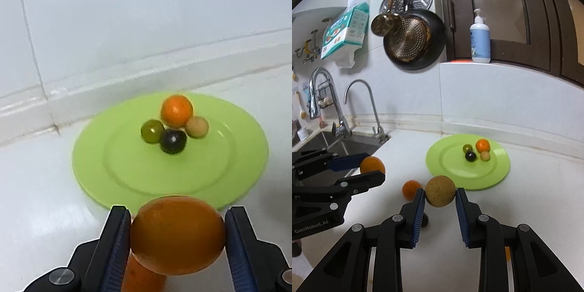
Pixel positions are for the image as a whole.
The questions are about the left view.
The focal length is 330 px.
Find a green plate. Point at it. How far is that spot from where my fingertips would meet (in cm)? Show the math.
Where the fingertips would meet: pixel (177, 217), depth: about 13.1 cm
Green plate: pixel (128, 181), depth: about 33.7 cm
Ahead = object depth - fingertip depth = 33.7 - 13.1 = 20.6 cm
Right of the fingertips: about -5.1 cm
Down from the fingertips: about 1.7 cm
Total distance = sqrt(ahead^2 + right^2 + down^2) = sqrt(20.6^2 + (-5.1)^2 + 1.7^2) = 21.3 cm
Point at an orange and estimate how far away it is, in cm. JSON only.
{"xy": [179, 233], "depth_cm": 10.7}
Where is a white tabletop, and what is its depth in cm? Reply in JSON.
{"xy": [10, 197], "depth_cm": 32.9}
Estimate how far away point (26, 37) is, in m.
0.366
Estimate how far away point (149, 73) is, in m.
0.459
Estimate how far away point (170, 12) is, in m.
0.433
